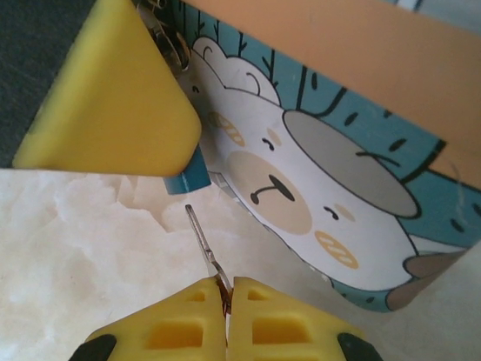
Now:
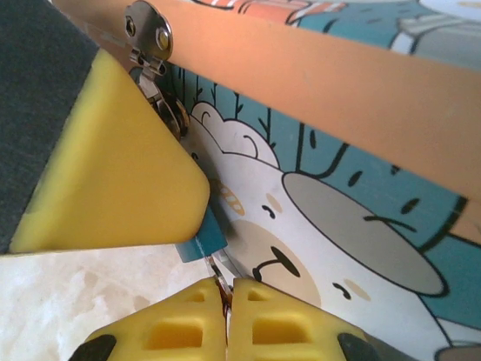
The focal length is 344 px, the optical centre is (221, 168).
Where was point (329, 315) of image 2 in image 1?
moved
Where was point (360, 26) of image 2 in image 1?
moved
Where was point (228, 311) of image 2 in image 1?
moved
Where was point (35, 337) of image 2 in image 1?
[33, 198]
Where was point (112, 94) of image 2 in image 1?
moved
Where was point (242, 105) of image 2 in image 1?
moved
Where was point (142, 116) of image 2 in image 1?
moved
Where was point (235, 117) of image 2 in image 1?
moved
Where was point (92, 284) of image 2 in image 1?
hidden
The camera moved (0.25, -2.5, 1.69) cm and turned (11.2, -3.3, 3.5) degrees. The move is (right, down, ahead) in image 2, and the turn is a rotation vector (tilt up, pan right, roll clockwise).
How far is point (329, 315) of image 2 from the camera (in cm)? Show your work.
Same point in image 1: it moved, so can't triangulate
Depth: about 7.1 cm
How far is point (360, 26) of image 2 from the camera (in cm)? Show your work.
Same point in image 1: it moved, so can't triangulate
Depth: about 4.5 cm
